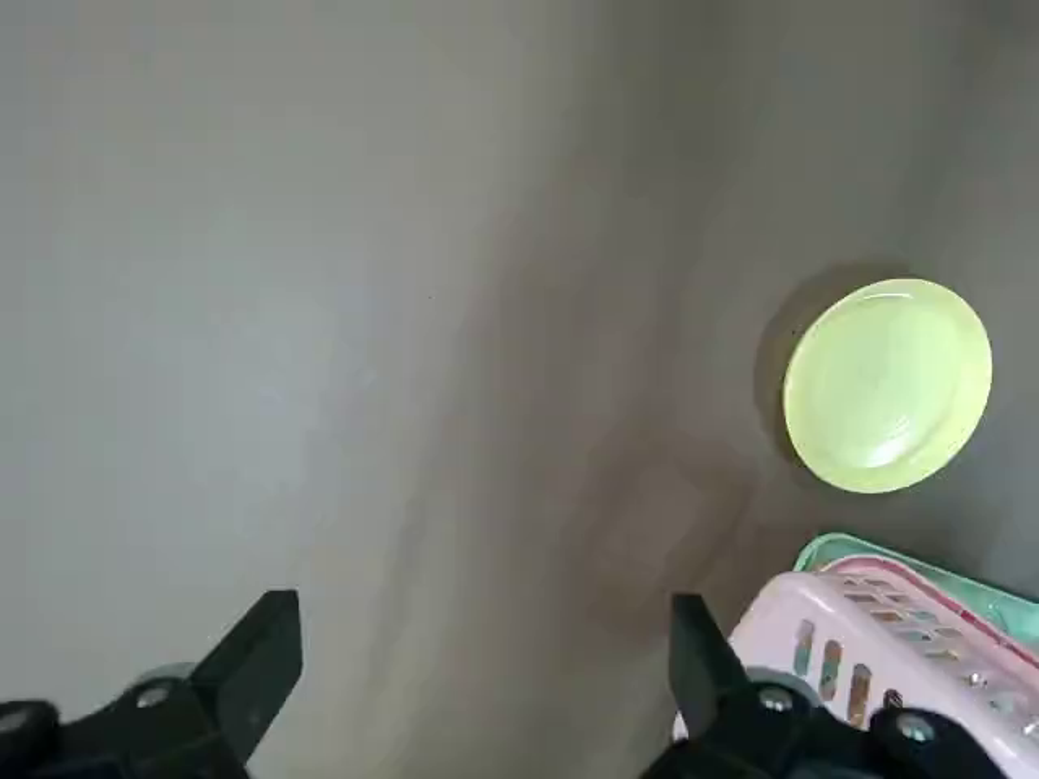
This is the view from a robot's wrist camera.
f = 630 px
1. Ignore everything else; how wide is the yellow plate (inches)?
Just about 7.3 in.
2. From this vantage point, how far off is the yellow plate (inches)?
Looks like 21.2 in.
